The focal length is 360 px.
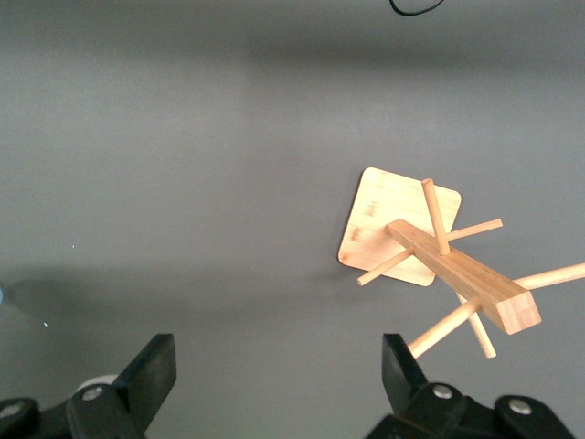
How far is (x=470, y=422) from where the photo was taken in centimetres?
9.7

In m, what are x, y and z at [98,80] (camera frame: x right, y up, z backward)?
(-0.312, 0.222, -0.557)

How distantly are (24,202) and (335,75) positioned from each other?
1.812 feet

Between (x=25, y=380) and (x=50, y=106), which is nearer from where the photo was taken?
(x=50, y=106)

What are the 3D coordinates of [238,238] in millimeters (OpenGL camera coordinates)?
(-94, -29, -587)

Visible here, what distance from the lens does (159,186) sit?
22.74 inches

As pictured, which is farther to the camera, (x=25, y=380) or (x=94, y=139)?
(x=25, y=380)

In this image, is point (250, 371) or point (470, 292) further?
point (250, 371)

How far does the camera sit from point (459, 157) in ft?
1.84

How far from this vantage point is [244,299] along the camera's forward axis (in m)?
0.60

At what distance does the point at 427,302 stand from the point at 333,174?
26.8cm

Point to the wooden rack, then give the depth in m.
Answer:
(398, 230), 0.511 m

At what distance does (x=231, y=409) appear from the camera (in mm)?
629

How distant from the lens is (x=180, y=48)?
54.7 cm

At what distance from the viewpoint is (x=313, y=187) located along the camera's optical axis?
0.57 metres

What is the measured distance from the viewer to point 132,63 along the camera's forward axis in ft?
1.81

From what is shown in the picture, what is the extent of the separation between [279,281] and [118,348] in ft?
1.02

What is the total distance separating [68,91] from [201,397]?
561mm
